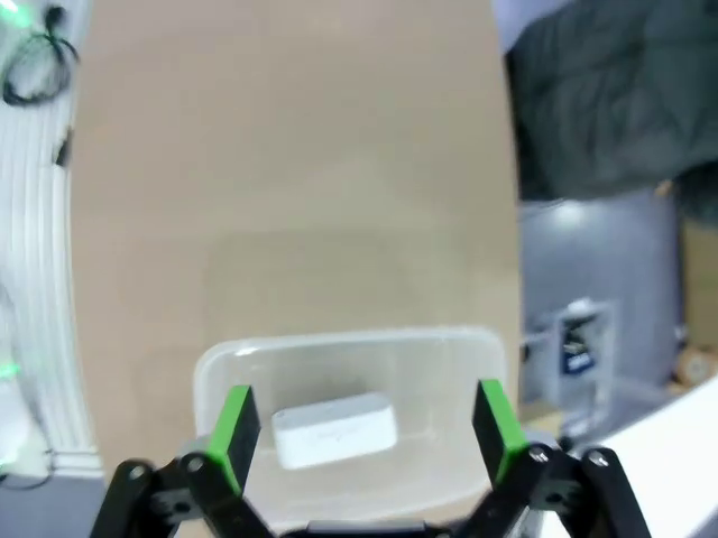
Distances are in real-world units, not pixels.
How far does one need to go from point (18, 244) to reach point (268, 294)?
0.465 metres

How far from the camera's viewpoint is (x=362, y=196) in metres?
0.494

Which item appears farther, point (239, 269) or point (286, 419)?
point (239, 269)

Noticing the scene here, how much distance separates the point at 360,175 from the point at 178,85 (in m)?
0.258

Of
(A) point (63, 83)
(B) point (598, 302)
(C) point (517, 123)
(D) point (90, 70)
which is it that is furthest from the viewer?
(B) point (598, 302)

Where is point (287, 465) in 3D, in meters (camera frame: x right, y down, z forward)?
(-0.080, 0.208, 0.417)

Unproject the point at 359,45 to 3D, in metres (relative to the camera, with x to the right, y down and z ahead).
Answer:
(-0.001, -0.308, 0.481)

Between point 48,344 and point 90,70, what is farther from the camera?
point 48,344

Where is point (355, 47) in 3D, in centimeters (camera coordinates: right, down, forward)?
(-0.7, -30.3, 48.0)

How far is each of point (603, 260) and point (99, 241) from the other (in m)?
1.984

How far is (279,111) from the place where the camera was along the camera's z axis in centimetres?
46.5

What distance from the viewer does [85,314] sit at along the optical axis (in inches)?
16.52

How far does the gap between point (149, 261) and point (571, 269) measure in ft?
5.697

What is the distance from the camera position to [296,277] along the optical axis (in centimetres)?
48.0

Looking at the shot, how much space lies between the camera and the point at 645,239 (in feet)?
5.959

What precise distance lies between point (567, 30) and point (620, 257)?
1.617 metres

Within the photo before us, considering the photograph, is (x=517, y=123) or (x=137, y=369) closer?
(x=137, y=369)

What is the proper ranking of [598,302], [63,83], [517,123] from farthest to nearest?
[598,302], [517,123], [63,83]

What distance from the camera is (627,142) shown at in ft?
1.588

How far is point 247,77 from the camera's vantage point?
45.2 centimetres

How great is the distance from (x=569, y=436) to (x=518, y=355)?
4.465 feet

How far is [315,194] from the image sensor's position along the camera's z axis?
0.481 metres

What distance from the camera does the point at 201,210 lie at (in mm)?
451
